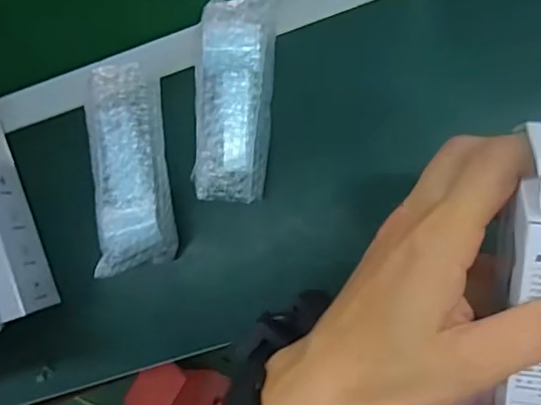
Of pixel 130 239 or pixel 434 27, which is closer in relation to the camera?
pixel 130 239

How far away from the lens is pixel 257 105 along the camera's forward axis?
54.5cm

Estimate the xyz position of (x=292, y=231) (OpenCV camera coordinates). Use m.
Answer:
(0.024, 0.031, 0.611)

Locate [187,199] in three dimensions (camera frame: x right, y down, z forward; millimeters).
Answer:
(-89, -3, 604)

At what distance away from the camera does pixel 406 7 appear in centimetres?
61.0

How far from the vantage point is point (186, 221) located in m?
0.616

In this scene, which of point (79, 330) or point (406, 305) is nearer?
point (406, 305)

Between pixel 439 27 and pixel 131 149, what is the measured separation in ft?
1.188

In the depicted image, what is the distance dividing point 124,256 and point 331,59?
0.301 metres

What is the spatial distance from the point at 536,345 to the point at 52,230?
58.8cm

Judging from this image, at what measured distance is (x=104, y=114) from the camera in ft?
1.817

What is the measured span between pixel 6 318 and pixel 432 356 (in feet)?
1.597

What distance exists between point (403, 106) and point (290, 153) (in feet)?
0.486

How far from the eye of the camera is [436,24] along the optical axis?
2.030ft

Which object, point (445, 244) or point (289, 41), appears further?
point (289, 41)

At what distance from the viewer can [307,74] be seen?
1.979 ft

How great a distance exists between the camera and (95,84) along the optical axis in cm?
55.6

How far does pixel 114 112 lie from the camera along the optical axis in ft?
1.809

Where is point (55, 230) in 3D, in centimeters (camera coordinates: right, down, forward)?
(-25.5, 3.2, 67.2)

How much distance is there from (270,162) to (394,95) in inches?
6.68

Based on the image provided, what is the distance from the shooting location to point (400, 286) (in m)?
0.219

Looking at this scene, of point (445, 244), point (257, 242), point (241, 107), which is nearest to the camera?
point (445, 244)

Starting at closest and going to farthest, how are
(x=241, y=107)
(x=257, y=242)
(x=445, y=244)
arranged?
(x=445, y=244), (x=241, y=107), (x=257, y=242)
